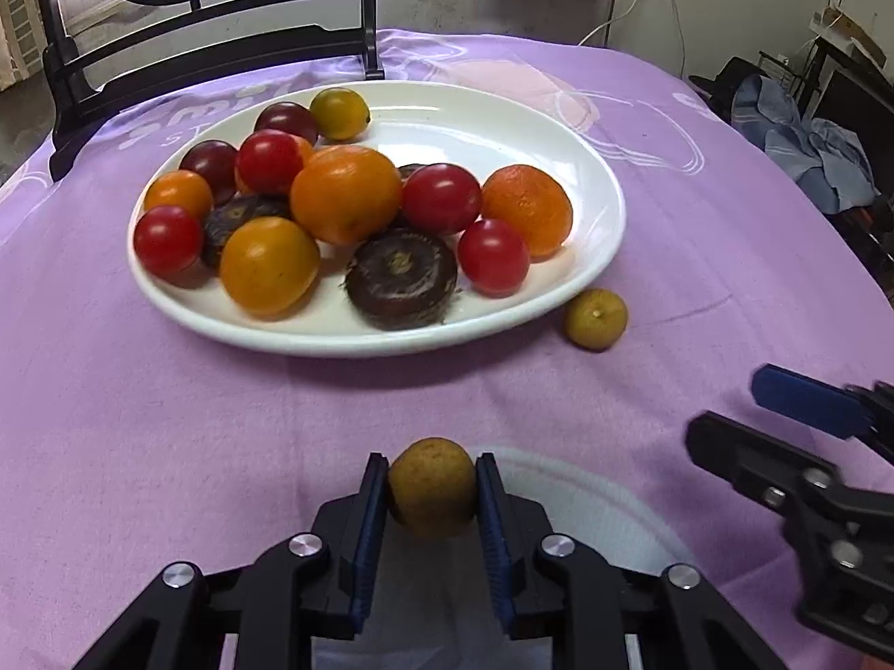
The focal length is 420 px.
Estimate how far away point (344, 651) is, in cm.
10.3
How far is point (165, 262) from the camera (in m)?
0.138
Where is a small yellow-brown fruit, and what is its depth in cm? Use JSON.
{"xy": [434, 482], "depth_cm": 10.5}
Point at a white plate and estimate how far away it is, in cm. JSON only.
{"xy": [426, 123], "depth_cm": 25.7}
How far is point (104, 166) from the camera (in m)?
0.249
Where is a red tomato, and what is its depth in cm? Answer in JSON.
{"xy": [494, 258], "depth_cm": 15.2}
